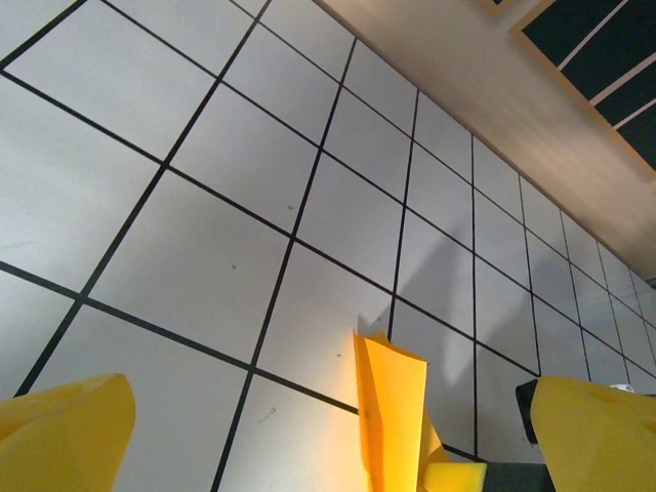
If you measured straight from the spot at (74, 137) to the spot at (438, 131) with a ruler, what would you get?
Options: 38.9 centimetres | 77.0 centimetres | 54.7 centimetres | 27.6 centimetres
38.9 centimetres
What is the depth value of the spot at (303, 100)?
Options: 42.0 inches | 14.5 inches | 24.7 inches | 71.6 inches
14.5 inches
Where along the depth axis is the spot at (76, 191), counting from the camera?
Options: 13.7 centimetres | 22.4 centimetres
22.4 centimetres
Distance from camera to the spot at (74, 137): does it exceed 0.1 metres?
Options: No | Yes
Yes
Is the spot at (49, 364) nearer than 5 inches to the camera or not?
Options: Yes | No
No
